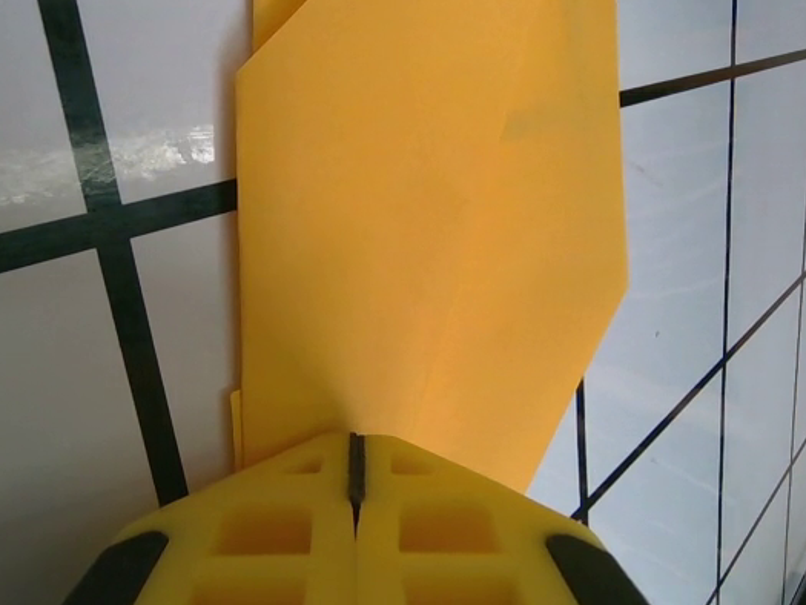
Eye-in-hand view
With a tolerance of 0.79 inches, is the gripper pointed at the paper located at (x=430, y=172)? no
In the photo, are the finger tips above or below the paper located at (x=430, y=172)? The finger tips appear below the paper located at (x=430, y=172) in the photo.
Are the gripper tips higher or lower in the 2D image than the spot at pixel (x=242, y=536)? In the 2D image, the gripper tips appear higher than the spot at pixel (x=242, y=536).
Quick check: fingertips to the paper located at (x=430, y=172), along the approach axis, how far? Estimated 2.5 centimeters.
